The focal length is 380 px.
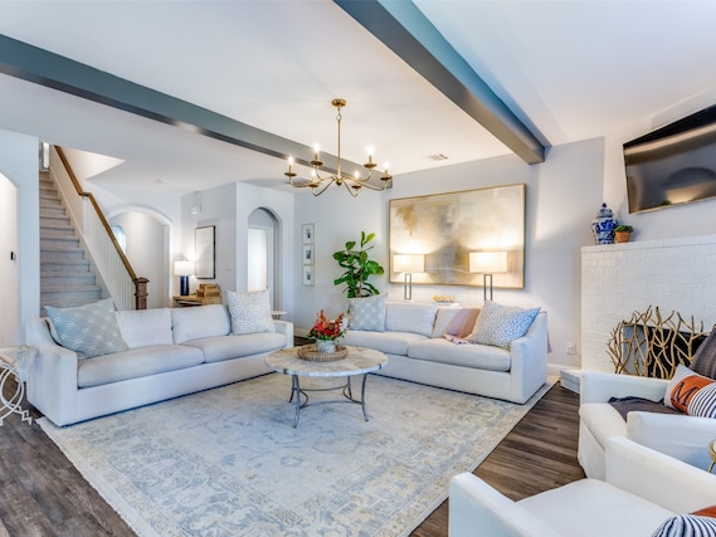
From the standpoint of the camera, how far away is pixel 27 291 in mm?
3992

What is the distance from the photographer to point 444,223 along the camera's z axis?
17.4 feet

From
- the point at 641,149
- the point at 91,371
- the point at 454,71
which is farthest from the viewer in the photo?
the point at 641,149

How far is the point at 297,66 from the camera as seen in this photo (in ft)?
8.74

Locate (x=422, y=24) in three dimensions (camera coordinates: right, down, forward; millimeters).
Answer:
(358, -1367, 2123)

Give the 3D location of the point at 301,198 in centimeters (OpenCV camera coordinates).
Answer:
(-107, -133, 710)

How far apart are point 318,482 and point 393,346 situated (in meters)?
2.25

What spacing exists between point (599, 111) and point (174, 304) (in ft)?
23.5

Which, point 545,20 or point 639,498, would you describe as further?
point 545,20

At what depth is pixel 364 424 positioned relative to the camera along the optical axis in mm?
2966

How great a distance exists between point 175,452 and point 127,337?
1.63 meters

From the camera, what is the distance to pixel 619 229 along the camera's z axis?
12.4 ft

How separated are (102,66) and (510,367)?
410 cm

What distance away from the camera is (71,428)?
283 cm

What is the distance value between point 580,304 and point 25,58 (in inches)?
209

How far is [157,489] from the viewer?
2065mm

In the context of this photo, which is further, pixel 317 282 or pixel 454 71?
pixel 317 282

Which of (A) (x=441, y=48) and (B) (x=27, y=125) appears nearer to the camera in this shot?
(A) (x=441, y=48)

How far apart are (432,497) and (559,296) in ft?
10.7

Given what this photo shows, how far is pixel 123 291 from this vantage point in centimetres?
595

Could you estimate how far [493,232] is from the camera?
4.89 m

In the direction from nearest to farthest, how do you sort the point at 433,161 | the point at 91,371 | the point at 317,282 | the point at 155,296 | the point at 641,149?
1. the point at 91,371
2. the point at 641,149
3. the point at 433,161
4. the point at 317,282
5. the point at 155,296

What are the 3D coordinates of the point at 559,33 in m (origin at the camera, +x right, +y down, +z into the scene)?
(1.22, -1.43, 2.32)
